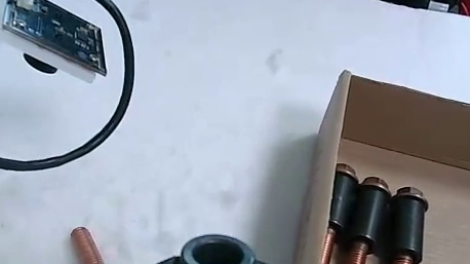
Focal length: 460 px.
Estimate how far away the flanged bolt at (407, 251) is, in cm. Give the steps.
Physical span ≈ 1.5 cm
Edge pixels: (392, 250), (421, 252)
Span in pixels = √((421 − 392)² + (252 − 250)²) = 29 px
Depth = focal length × physical span ÷ span in pixels = 460 × 1.5 ÷ 29 = 23.8 cm
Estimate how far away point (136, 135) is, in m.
0.288
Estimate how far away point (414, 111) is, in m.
0.274
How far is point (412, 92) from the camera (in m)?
0.265
